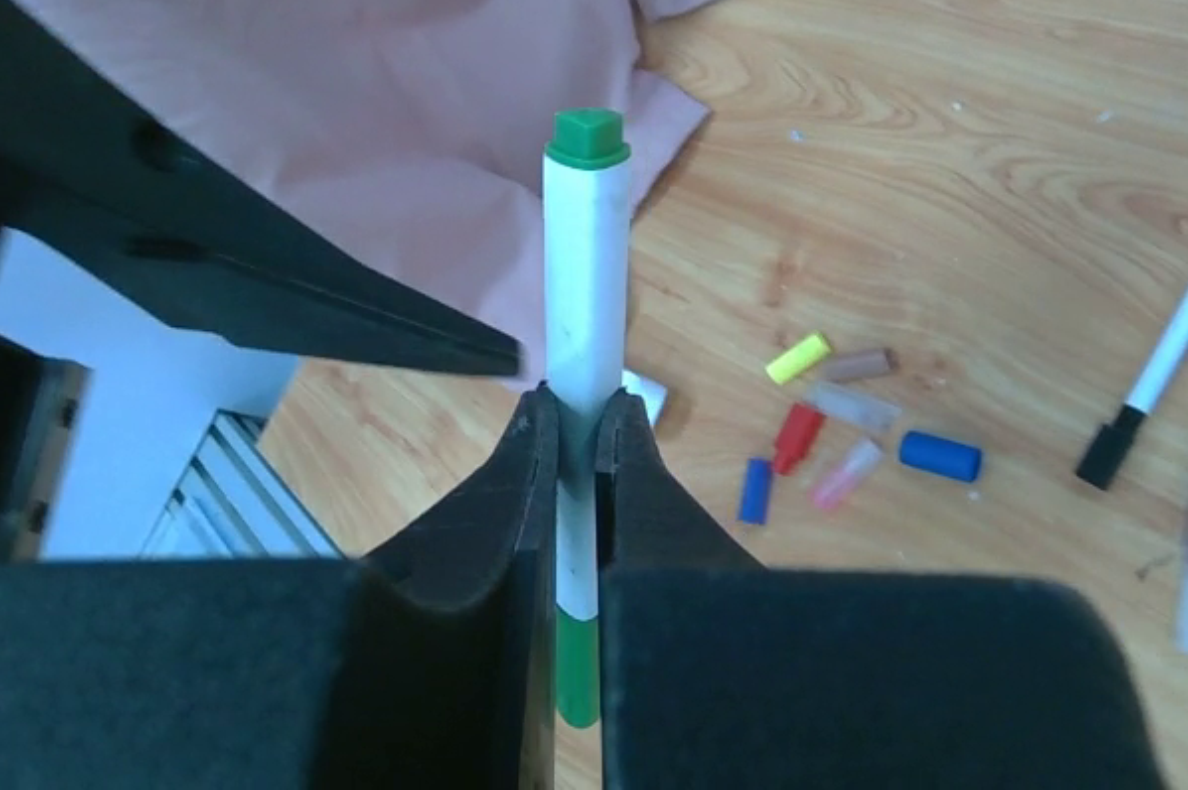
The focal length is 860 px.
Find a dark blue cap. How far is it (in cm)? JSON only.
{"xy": [932, 453], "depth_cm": 35.8}
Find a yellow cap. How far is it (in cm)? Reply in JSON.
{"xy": [809, 352], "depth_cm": 40.6}
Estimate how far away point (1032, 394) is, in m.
0.354
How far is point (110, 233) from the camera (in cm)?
13.2
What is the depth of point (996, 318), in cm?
37.1
